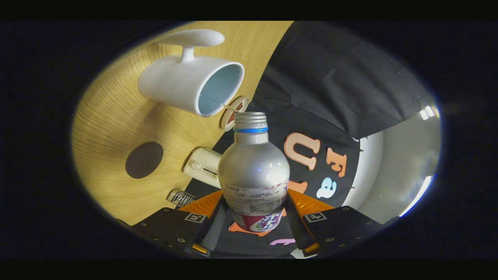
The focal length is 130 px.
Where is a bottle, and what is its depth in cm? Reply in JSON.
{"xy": [253, 166], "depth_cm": 9.3}
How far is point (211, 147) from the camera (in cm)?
60.6
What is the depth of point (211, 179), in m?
0.41
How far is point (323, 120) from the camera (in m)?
0.92
